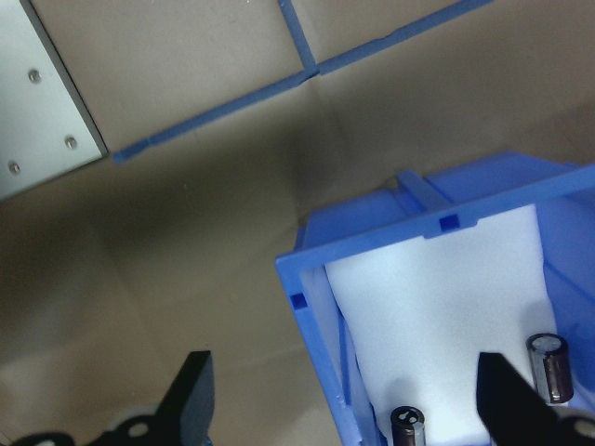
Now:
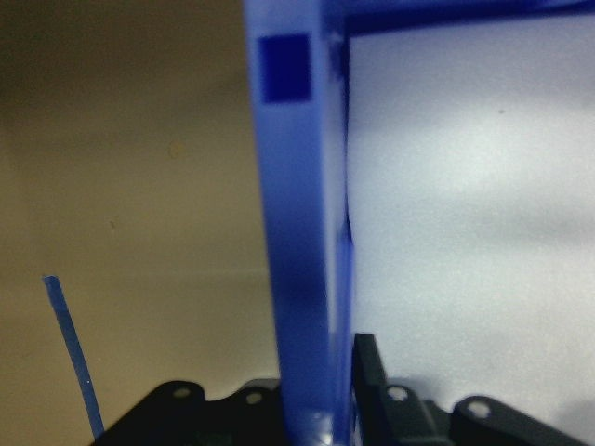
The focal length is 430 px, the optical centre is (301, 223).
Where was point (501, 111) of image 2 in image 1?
[384, 248]
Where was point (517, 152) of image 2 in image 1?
[399, 263]
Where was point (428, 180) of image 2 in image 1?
[363, 288]
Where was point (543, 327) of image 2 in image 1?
[447, 338]
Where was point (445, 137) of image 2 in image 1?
[364, 267]
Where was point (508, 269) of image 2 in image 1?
[417, 316]
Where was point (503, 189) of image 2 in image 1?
[399, 281]
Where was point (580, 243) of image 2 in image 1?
[446, 293]
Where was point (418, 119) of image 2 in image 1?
[349, 262]
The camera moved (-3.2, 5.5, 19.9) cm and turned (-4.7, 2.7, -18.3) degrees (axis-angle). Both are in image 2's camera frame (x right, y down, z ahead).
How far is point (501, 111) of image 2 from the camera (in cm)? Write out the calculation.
In image 1: (384, 248)
Lens distortion: small
Corrected for the turn = (384, 248) rotated by (4.7, -2.7, 18.3) degrees = (357, 235)
Parallax in x = 357 − 501 = -144 px
Pixels from centre = 357 − 301 = 56 px
Depth = (focal length × move right − pixels from centre × move ahead) / parallax = (430 × (-3.2) − 56 × 19.9) / (-144) = (-1376 − 1114.4) / (-144) = -2490.4 / (-144) = 17.3 cm
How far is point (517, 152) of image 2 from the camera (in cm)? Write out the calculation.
In image 1: (399, 263)
Lens distortion: small
Corrected for the turn = (399, 263) rotated by (4.7, -2.7, 18.3) degrees = (366, 253)
Parallax in x = 366 − 517 = -151 px
Pixels from centre = 366 − 301 = 65 px
Depth = (focal length × move right − pixels from centre × move ahead) / parallax = (430 × (-3.2) − 65 × 19.9) / (-151) = (-1376 − 1293.5) / (-151) = -2669.5 / (-151) = 17.7 cm
